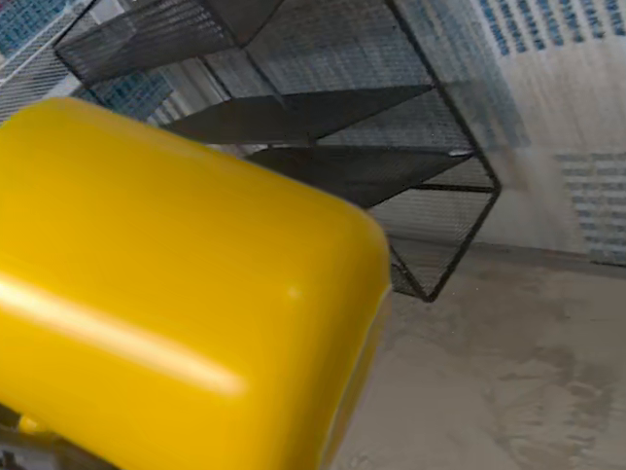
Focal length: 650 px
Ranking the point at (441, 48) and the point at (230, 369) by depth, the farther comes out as the point at (441, 48).
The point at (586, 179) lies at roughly 554 mm from the camera.
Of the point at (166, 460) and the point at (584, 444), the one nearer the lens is the point at (166, 460).
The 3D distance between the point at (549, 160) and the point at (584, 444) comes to 218 mm.
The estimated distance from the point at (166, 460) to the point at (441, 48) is 481 mm.
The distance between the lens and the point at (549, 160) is 565 mm.
